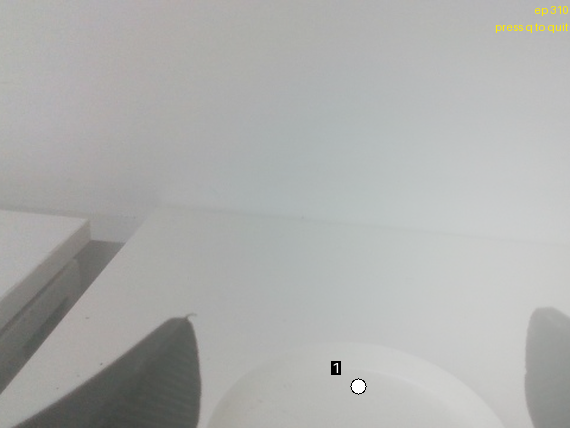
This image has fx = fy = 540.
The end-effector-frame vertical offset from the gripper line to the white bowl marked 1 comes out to 7.4 in down.
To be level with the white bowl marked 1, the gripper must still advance 8.8 in.
